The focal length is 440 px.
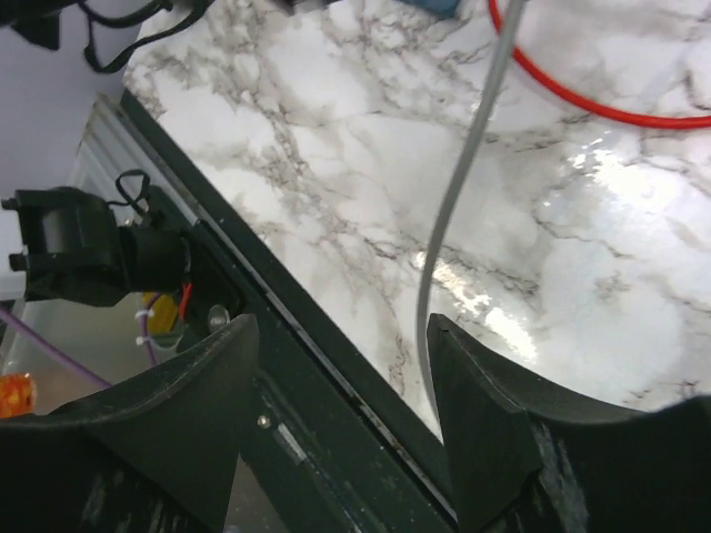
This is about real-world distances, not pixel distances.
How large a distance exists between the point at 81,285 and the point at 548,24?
37.3 cm

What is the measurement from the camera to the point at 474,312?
272 mm

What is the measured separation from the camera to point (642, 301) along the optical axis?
22.1 cm

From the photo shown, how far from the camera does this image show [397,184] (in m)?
0.306

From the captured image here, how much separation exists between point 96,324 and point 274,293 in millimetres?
316

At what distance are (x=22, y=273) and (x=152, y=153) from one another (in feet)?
0.757

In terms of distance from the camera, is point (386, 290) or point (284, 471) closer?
point (386, 290)

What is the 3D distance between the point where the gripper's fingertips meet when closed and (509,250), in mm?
151

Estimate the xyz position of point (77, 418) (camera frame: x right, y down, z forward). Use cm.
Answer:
(-4.4, 2.3, 6.7)

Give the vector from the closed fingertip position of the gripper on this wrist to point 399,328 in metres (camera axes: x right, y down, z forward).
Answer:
(0.034, 0.021, 0.154)

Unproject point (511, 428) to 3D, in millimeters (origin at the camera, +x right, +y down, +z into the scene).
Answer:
(24, 25, 67)

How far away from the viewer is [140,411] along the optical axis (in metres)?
0.072

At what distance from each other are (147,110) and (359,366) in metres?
0.395

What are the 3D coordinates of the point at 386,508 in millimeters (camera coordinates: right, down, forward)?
(19, 168, 304)

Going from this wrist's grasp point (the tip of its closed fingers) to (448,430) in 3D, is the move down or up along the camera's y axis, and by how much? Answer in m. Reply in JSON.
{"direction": "down", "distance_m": 0.023}

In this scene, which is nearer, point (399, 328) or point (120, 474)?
point (120, 474)

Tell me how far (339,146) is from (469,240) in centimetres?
13.0

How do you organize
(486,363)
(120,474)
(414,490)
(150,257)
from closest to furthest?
(120,474) < (486,363) < (414,490) < (150,257)

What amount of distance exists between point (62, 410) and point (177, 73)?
47.9 cm

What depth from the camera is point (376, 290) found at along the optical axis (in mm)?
315

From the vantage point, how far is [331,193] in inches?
13.38

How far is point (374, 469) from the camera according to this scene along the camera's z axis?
0.311 meters

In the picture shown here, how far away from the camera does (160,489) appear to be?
7.6cm

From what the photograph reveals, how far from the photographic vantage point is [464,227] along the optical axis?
0.277 meters

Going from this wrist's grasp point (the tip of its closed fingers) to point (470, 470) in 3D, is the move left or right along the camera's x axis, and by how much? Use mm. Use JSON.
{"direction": "right", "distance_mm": 30}

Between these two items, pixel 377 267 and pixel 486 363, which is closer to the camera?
pixel 486 363

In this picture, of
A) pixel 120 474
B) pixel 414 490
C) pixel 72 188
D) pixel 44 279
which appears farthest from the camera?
pixel 72 188
